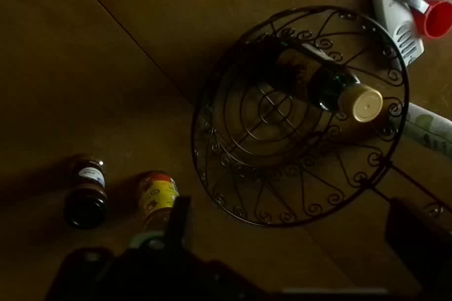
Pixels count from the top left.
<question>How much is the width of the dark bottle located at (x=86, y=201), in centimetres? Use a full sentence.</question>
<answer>The dark bottle located at (x=86, y=201) is approximately 4.1 centimeters in width.</answer>
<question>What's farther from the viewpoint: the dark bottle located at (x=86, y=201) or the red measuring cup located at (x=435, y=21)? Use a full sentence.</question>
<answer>Depth comparison of the dark bottle located at (x=86, y=201) and the red measuring cup located at (x=435, y=21): the farther is the red measuring cup.</answer>
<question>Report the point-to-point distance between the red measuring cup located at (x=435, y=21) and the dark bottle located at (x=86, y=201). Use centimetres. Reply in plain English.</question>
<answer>Straight-line distance, the red measuring cup located at (x=435, y=21) to the dark bottle located at (x=86, y=201): 55.8 centimeters.</answer>
